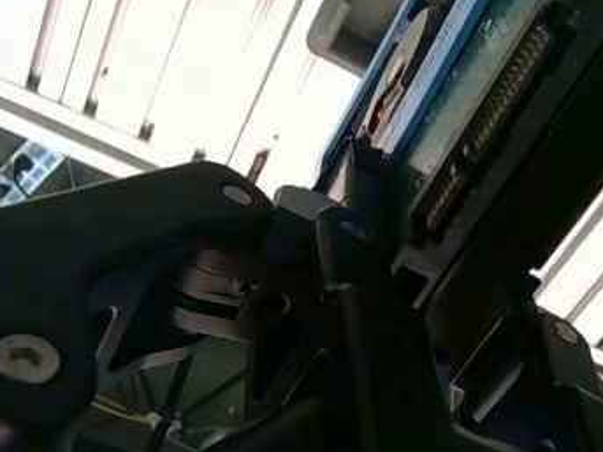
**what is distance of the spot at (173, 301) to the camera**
The depth is 108 mm.

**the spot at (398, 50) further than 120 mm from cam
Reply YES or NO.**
YES

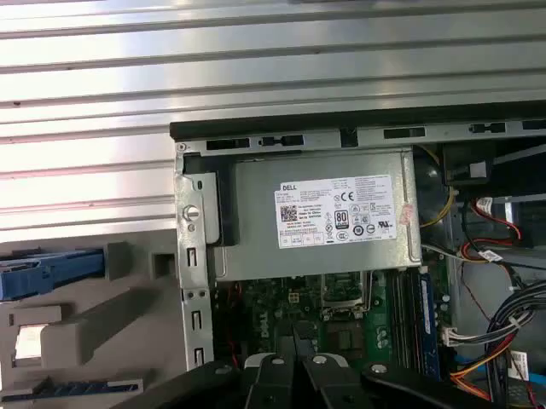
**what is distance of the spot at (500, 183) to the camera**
The depth is 296 mm.

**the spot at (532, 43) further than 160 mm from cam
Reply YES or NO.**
YES

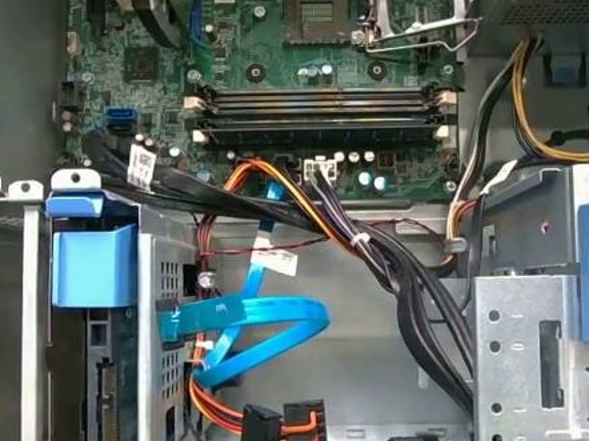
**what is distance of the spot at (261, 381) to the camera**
The depth is 331 mm.

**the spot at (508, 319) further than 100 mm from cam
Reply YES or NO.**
YES

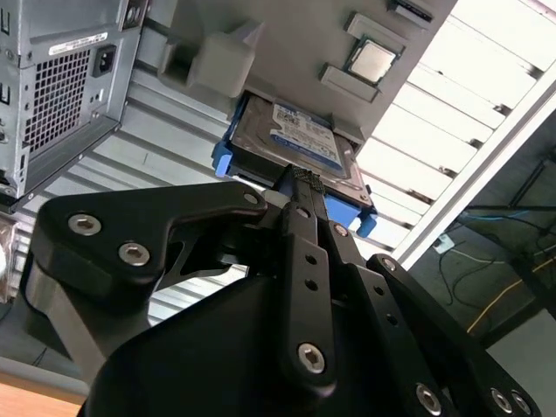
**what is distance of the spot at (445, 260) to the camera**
The depth is 1496 mm.

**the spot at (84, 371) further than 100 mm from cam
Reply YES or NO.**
NO

